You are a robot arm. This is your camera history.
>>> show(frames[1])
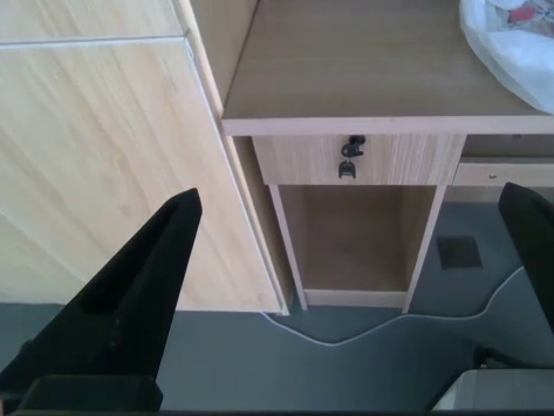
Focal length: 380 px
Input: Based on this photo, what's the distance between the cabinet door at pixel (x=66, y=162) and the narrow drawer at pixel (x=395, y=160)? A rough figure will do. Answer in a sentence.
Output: The cabinet door at pixel (x=66, y=162) and the narrow drawer at pixel (x=395, y=160) are 480 mm apart.
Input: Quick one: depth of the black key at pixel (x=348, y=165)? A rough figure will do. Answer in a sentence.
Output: The distance from the camera to the black key at pixel (x=348, y=165) is 551 mm.
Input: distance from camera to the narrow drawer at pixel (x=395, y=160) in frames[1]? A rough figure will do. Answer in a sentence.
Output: The narrow drawer at pixel (x=395, y=160) in frames[1] is at a depth of 553 mm.
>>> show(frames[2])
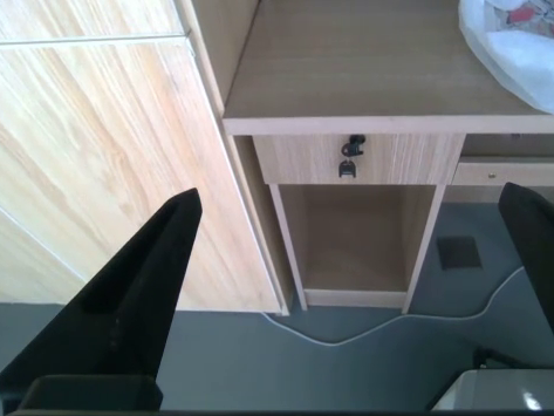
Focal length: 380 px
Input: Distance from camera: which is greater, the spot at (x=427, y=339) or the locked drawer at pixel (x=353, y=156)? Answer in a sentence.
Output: Of the spot at (x=427, y=339) and the locked drawer at pixel (x=353, y=156), the one sitting further away is the spot at (x=427, y=339).
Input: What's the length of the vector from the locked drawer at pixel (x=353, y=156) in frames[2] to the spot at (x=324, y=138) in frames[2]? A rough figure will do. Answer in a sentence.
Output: Measured in 3D, the distance from the locked drawer at pixel (x=353, y=156) in frames[2] to the spot at (x=324, y=138) in frames[2] is 56 mm.
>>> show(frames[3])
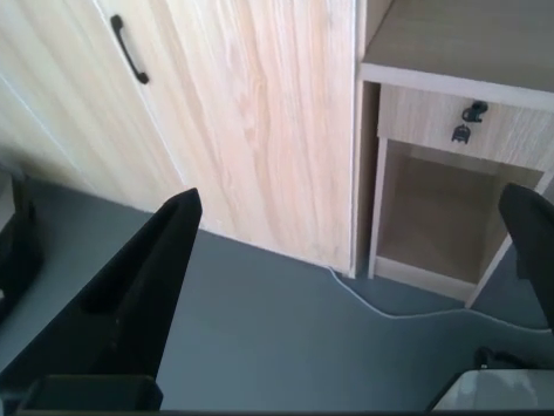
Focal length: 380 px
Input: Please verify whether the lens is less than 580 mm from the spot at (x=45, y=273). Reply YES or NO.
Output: NO
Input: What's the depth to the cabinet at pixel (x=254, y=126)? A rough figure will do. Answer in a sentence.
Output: The cabinet at pixel (x=254, y=126) lies at roughly 721 mm from the camera.
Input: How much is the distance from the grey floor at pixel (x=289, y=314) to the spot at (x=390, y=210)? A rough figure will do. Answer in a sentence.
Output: The vector from the grey floor at pixel (x=289, y=314) to the spot at (x=390, y=210) has a length of 398 mm.
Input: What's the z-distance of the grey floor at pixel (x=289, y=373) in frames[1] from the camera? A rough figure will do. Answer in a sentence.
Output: The depth of the grey floor at pixel (x=289, y=373) in frames[1] is 965 mm.
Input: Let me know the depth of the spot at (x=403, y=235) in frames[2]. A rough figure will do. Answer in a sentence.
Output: The distance between the lens and the spot at (x=403, y=235) in frames[2] is 1004 mm.
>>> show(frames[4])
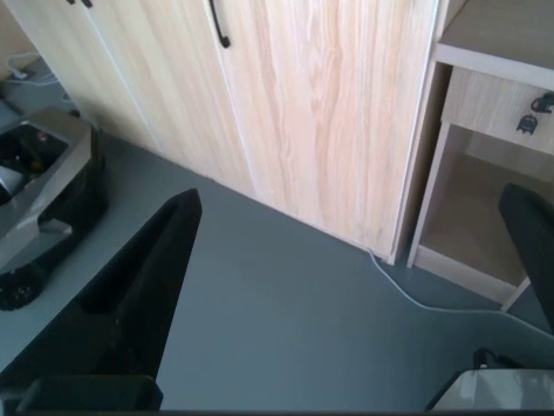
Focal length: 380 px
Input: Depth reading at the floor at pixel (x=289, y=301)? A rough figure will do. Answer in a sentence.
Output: The floor at pixel (x=289, y=301) lies at roughly 1061 mm from the camera.
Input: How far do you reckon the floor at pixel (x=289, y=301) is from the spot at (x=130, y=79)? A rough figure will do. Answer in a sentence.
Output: The segment joining the floor at pixel (x=289, y=301) and the spot at (x=130, y=79) has a length of 746 mm.
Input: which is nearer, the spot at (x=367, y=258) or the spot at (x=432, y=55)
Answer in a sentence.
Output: Of the spot at (x=367, y=258) and the spot at (x=432, y=55), the camera is closer to the spot at (x=432, y=55).
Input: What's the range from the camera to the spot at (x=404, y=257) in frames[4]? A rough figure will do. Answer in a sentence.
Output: The camera depth at the spot at (x=404, y=257) in frames[4] is 1099 mm.
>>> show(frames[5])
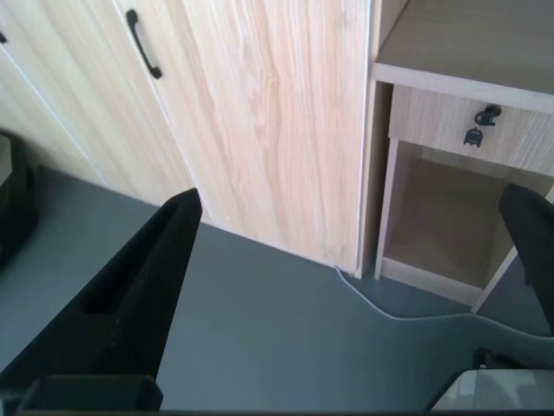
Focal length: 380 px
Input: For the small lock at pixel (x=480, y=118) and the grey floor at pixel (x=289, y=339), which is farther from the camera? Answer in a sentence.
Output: As for the small lock at pixel (x=480, y=118) and the grey floor at pixel (x=289, y=339), the farther away is the grey floor.
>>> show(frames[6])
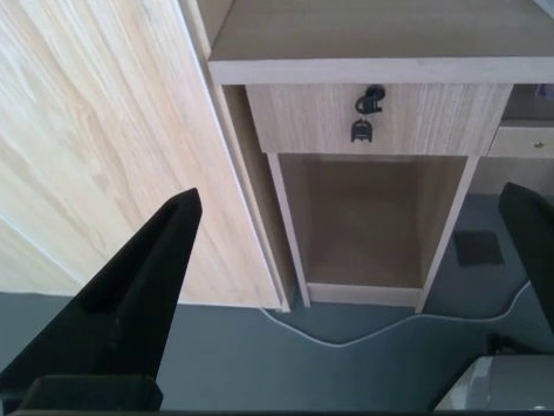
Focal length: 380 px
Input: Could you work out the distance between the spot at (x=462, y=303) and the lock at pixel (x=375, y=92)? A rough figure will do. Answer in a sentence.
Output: The vector from the spot at (x=462, y=303) to the lock at pixel (x=375, y=92) has a length of 717 mm.
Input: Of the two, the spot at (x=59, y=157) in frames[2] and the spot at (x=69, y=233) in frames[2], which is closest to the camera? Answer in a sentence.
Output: Between the spot at (x=69, y=233) in frames[2] and the spot at (x=59, y=157) in frames[2], the nearer to the camera turns out to be the spot at (x=59, y=157) in frames[2].
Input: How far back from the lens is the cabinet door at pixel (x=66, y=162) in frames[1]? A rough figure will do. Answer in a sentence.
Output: The cabinet door at pixel (x=66, y=162) in frames[1] is at a depth of 588 mm.
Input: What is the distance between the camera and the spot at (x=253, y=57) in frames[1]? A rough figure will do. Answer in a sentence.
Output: The distance between the lens and the spot at (x=253, y=57) in frames[1] is 589 mm.
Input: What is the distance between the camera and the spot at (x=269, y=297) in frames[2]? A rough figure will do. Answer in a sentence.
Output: The depth of the spot at (x=269, y=297) in frames[2] is 901 mm.
